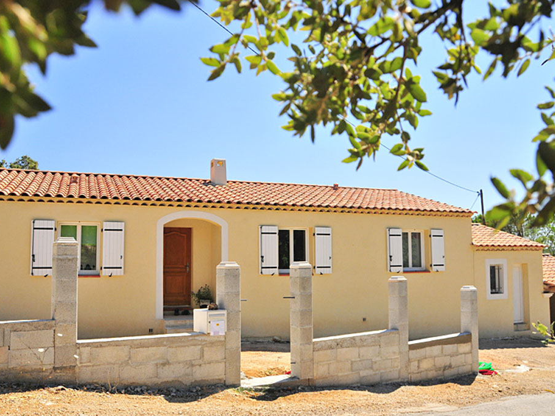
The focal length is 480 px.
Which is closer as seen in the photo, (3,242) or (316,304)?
(3,242)

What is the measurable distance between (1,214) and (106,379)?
16.7 feet

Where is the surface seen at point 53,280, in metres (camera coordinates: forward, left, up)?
(6.60, 3.09, -1.00)

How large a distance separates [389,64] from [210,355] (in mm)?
5804

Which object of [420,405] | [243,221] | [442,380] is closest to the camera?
[420,405]

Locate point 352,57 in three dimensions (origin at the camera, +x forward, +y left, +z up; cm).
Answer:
(211, -32, 65)

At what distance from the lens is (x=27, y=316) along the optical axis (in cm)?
969

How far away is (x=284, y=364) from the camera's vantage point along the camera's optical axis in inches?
355

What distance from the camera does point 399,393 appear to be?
326 inches

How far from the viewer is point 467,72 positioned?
108 inches

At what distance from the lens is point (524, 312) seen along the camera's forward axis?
15.4 metres

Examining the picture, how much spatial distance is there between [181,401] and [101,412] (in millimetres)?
1151

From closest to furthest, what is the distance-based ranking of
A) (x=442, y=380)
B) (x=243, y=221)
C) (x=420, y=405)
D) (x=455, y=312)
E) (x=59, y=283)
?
1. (x=59, y=283)
2. (x=420, y=405)
3. (x=442, y=380)
4. (x=243, y=221)
5. (x=455, y=312)

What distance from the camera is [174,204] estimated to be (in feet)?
36.7

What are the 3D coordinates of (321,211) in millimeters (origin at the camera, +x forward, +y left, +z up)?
(12658, -1137, -80)

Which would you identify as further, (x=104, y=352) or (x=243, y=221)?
(x=243, y=221)

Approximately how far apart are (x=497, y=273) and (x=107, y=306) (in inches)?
455

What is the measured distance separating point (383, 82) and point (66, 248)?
5277 mm

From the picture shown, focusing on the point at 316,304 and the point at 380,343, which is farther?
the point at 316,304

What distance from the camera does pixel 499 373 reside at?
1036cm

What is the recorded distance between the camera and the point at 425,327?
13664 millimetres

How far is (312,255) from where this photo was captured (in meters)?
12.6

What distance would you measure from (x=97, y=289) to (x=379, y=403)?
6.27 m
